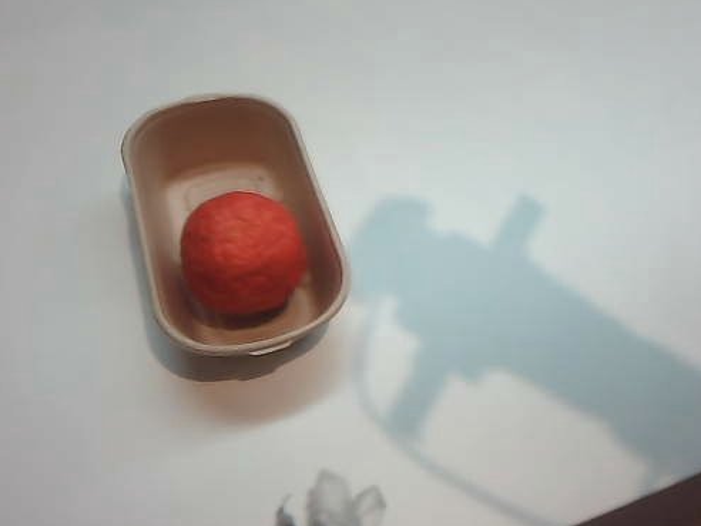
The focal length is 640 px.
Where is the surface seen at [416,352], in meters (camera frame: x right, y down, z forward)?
(0.043, 0.058, 0.415)

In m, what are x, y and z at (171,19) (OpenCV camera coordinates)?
(-0.151, -0.205, 0.562)

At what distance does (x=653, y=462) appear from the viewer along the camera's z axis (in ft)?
1.27

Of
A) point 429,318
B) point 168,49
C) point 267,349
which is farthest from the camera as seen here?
point 168,49

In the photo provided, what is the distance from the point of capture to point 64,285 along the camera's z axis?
424mm

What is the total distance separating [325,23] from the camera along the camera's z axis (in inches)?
22.58

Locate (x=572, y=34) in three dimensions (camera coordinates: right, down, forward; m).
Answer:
(0.199, -0.204, 0.589)

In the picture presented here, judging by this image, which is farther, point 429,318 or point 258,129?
point 258,129

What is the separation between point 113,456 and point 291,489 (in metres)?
0.10

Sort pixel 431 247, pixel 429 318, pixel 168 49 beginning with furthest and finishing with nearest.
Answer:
pixel 168 49, pixel 431 247, pixel 429 318

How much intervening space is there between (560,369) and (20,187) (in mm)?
389

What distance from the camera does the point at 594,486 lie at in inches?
14.88

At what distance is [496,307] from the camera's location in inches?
17.23

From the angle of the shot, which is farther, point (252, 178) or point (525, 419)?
point (252, 178)

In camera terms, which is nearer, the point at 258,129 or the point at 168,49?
the point at 258,129

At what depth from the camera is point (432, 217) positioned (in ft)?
1.55

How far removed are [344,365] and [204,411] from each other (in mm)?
89

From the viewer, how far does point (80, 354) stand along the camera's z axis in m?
0.40

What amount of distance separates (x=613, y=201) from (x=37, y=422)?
0.42 meters

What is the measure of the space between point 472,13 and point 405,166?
7.57 inches

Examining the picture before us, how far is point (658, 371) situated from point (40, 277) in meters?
0.41

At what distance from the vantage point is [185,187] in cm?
46.9

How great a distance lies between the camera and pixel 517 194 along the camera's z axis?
19.27 inches
